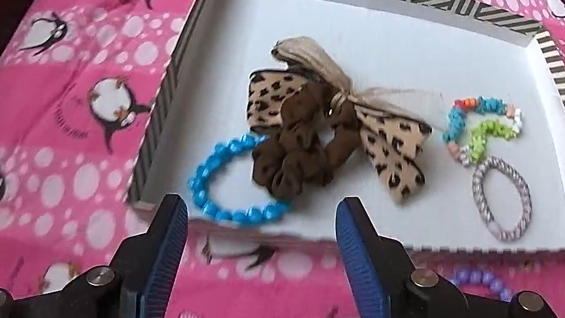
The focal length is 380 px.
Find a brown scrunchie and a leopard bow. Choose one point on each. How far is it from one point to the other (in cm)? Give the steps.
Brown scrunchie: pixel (293, 157), depth: about 20.7 cm
Leopard bow: pixel (391, 135), depth: about 21.4 cm
Offset in the image plane: about 6.1 cm
Depth offset = 21.4 - 20.7 = 0.7 cm
Distance = sqrt(offset in the image plane^2 + depth offset^2) = sqrt(6.1^2 + 0.7^2) = 6.1 cm
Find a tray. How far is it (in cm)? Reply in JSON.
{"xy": [391, 33], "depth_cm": 30.6}
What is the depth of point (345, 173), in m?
0.232
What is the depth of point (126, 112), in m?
0.251
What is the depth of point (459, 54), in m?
0.298
